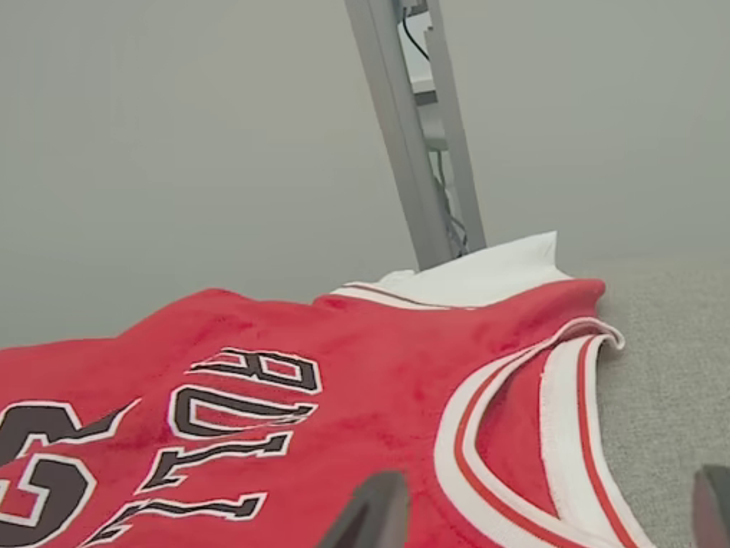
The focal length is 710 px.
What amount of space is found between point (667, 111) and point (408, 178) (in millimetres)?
245

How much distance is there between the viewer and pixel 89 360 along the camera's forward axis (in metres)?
0.38

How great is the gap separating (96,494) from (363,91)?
0.46 m

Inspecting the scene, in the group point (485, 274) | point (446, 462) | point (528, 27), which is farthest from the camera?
point (528, 27)

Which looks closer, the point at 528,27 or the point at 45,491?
the point at 45,491

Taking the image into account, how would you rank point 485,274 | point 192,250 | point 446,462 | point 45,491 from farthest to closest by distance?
point 192,250, point 485,274, point 45,491, point 446,462

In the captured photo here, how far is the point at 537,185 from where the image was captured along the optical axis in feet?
2.19

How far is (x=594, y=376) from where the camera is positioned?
0.858 feet

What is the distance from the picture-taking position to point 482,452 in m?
0.24

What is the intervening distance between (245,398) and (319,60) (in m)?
0.41

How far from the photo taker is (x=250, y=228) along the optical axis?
0.73m

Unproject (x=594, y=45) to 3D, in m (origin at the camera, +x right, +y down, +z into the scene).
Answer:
(0.194, -0.196, 0.604)

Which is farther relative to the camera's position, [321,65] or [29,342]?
[29,342]

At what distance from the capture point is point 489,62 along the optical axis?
0.63 m

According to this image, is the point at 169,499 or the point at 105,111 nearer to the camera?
the point at 169,499

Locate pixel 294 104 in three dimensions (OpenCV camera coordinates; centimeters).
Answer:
(-5.7, -14.6, 67.4)

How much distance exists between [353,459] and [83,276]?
1.924 feet

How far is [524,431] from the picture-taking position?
25.1 cm

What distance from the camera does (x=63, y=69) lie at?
693 mm

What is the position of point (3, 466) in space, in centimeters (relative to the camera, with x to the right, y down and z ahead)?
(-13.5, 7.5, 30.0)

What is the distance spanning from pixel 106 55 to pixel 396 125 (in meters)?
0.24

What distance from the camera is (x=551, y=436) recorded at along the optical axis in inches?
9.56

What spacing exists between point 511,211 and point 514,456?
47.1 cm
